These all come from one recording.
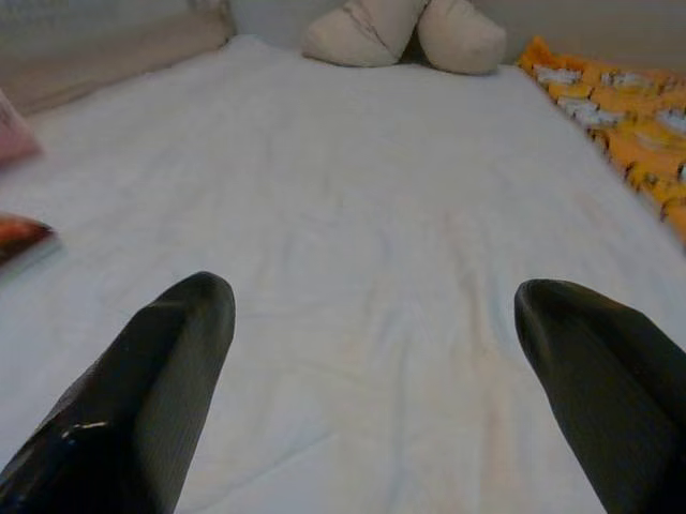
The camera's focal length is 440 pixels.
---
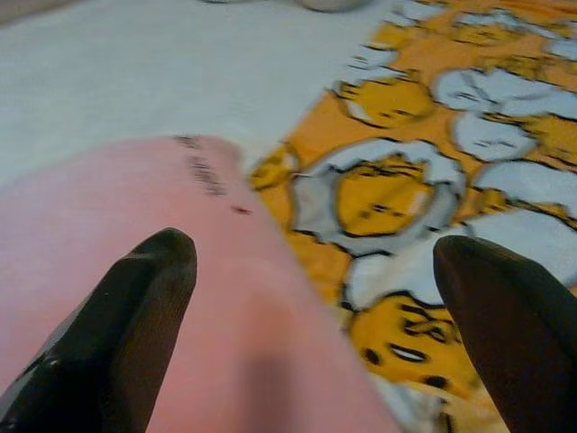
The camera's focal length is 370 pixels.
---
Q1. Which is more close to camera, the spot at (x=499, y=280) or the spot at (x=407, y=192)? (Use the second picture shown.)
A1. the spot at (x=499, y=280)

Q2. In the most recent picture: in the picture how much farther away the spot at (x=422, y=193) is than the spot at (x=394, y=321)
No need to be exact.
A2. 11cm

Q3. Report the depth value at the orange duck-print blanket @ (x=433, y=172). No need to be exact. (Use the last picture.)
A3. 43cm

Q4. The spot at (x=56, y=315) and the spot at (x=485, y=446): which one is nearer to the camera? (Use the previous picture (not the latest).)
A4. the spot at (x=485, y=446)

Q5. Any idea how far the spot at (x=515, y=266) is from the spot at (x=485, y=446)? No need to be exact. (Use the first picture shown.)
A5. 19cm

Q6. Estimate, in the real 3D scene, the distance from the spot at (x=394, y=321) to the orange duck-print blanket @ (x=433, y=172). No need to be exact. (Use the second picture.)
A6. 21cm

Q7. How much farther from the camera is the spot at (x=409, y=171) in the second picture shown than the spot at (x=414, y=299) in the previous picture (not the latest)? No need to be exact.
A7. 10cm

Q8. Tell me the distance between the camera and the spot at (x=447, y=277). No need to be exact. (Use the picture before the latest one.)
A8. 36cm

